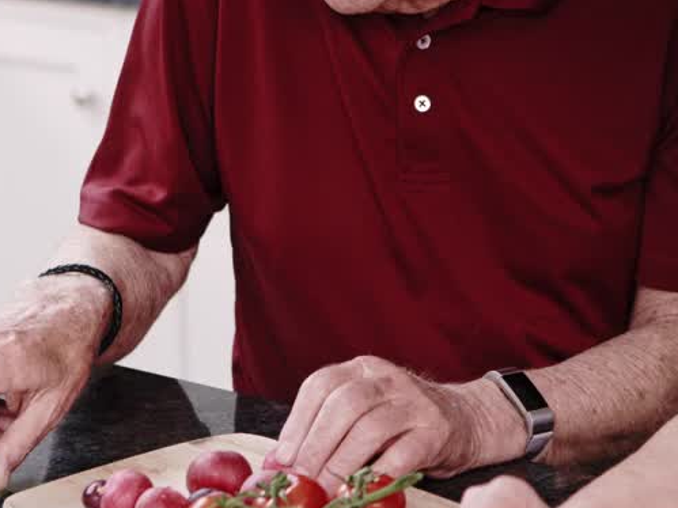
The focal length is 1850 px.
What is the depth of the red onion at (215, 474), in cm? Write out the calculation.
Opposite edges: (186, 471), (252, 472)
True span ~ 4.4 cm
Apparent span = sqrt((252 - 186)**2 + (472 - 471)**2) = 66 px
Distance from the camera = focal length * true span / apparent span = 1850 * 4.4 / 66 = 123.3 cm
